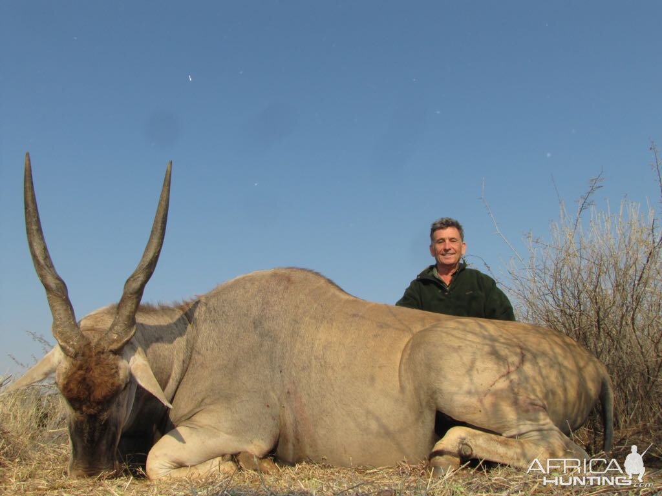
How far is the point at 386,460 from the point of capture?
4023 mm

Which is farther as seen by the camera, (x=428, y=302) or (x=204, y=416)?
(x=428, y=302)

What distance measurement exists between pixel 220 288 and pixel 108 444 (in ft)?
4.84

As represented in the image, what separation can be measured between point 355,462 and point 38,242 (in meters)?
2.33

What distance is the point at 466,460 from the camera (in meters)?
3.65

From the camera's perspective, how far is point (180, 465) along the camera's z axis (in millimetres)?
3834

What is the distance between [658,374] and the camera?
17.5 ft

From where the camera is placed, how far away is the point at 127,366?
148 inches

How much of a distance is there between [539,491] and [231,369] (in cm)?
219

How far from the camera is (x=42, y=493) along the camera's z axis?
3.37 m

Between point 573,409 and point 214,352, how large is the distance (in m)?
2.35

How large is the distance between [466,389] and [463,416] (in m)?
0.16

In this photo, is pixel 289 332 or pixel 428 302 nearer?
pixel 289 332

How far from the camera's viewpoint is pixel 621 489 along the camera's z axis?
282 cm

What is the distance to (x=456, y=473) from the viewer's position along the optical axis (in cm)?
342

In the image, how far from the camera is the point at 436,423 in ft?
13.2

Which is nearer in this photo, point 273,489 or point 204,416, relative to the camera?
point 273,489

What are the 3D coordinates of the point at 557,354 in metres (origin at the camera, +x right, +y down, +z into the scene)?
(1.43, 0.68, 4.12)

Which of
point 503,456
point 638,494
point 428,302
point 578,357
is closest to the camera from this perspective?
point 638,494

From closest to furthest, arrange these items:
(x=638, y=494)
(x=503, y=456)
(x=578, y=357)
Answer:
1. (x=638, y=494)
2. (x=503, y=456)
3. (x=578, y=357)

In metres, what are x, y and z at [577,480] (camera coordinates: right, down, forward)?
(1.14, 1.07, 3.02)

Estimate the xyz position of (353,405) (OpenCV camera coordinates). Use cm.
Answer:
(14, 99, 410)

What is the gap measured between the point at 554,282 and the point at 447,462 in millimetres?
3222
